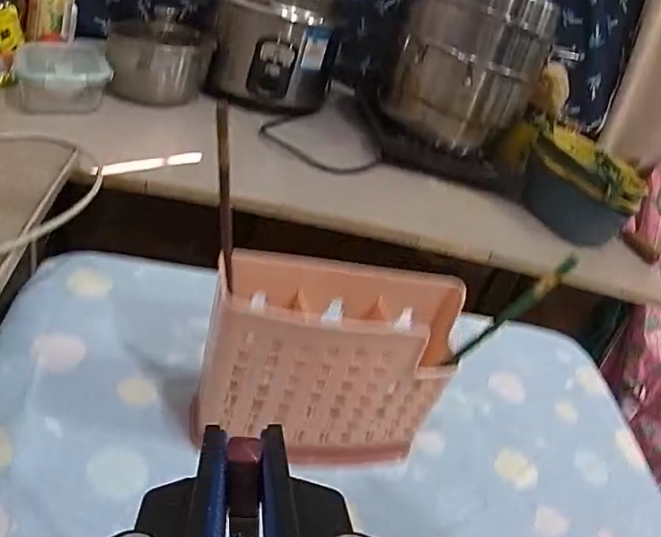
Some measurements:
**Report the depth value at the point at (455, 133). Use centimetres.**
90.3 centimetres

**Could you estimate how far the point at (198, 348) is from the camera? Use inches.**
19.1 inches

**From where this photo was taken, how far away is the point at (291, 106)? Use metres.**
0.938 metres

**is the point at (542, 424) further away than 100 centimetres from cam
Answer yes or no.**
No

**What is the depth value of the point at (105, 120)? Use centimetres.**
74.1 centimetres

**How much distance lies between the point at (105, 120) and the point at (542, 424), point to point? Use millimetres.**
701 millimetres

